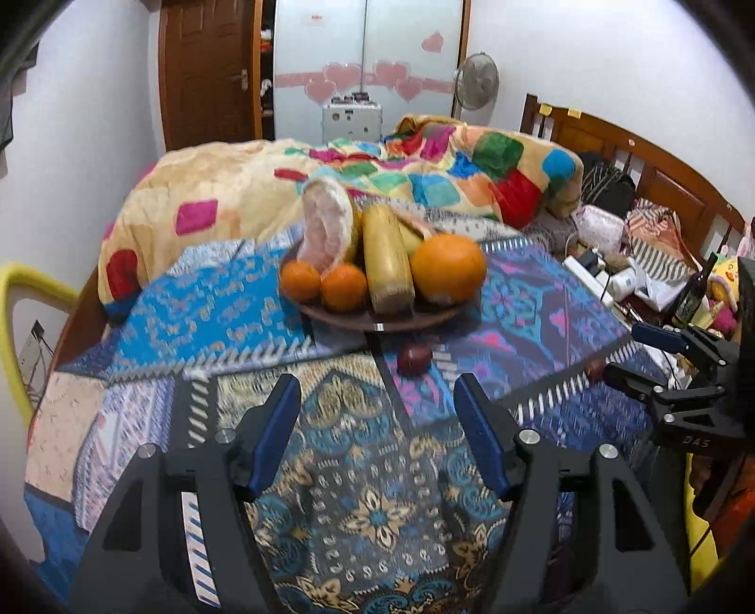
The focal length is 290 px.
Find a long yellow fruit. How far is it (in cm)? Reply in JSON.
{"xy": [386, 263], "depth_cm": 21.7}
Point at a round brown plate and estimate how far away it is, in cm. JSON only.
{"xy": [425, 314], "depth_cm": 22.4}
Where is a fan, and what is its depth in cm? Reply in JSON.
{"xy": [475, 84], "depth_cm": 132.7}
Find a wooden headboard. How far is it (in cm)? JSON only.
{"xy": [580, 135], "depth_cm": 100.6}
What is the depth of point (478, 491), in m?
0.130
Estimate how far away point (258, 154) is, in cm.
74.4
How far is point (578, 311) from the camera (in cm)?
25.6
